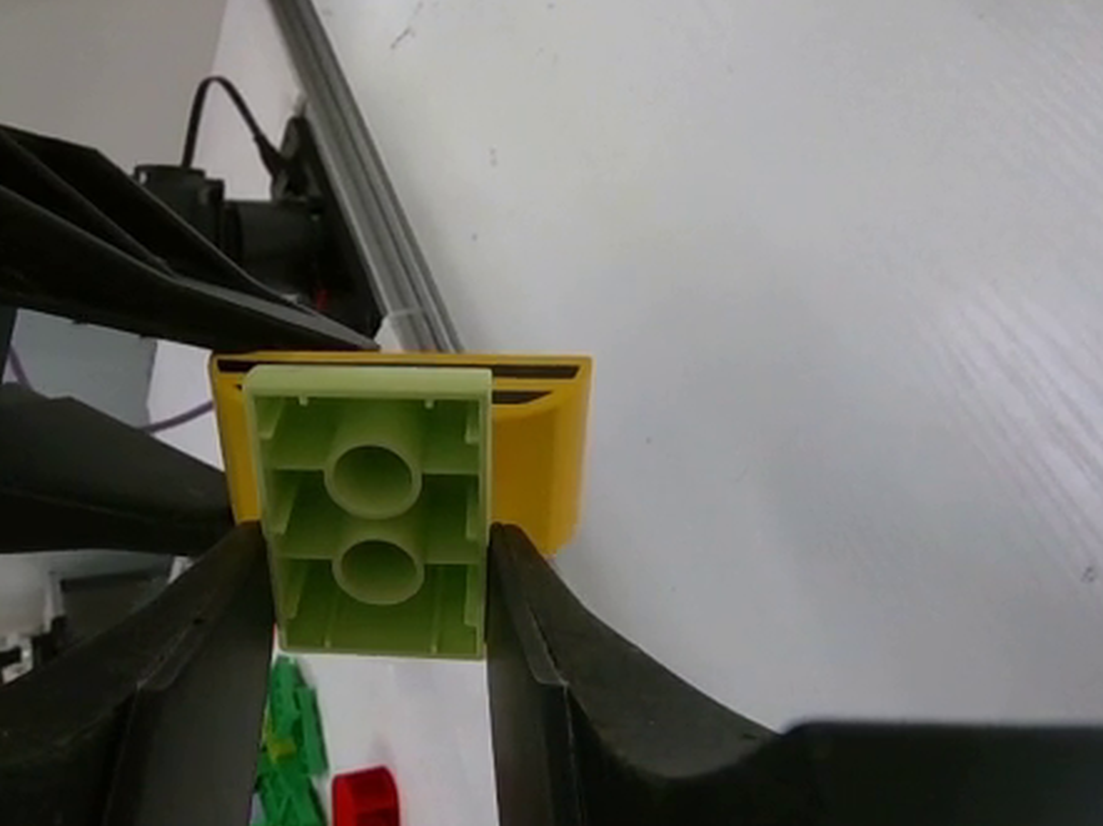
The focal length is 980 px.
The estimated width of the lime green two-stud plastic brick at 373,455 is 0.030 metres.
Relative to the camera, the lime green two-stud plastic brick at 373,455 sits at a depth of 0.134 metres.
